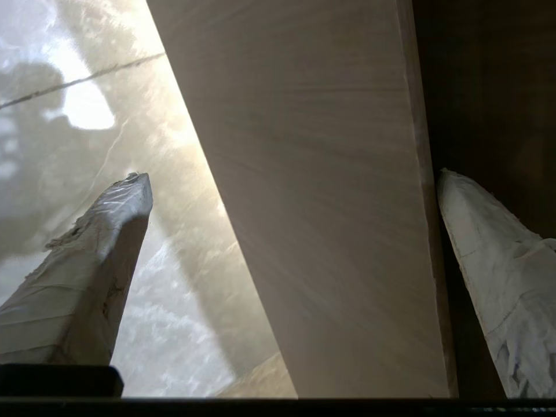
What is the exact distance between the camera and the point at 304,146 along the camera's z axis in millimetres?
157

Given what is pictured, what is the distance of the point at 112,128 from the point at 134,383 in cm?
42.4

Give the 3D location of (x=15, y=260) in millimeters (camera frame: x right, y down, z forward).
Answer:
(-361, 72, 491)

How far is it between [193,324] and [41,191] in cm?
31.6

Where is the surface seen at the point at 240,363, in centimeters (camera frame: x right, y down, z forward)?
(-7.2, 28.8, 68.8)

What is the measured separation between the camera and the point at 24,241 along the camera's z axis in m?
0.49

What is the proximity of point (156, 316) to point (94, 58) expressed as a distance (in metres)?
0.39

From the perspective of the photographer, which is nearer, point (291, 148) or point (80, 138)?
point (291, 148)

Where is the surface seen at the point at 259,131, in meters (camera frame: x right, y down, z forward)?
(-0.010, -0.040, 0.189)

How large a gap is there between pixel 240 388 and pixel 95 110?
0.54 meters

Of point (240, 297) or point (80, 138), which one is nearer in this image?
point (80, 138)

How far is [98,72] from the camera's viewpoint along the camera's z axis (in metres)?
0.46

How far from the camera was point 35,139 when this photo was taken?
45.7 cm

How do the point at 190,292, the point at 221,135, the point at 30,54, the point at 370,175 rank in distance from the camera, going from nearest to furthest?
the point at 370,175 < the point at 221,135 < the point at 30,54 < the point at 190,292

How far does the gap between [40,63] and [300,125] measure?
1.429 feet

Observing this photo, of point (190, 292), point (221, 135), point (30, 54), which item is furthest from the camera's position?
point (190, 292)

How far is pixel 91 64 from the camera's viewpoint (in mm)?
458

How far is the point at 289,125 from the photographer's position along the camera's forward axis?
161mm

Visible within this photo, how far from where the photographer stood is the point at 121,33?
1.514 feet

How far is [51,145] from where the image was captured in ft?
1.53

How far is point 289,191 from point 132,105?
38.7 centimetres

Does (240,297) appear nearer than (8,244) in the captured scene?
No

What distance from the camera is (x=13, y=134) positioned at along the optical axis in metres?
0.45
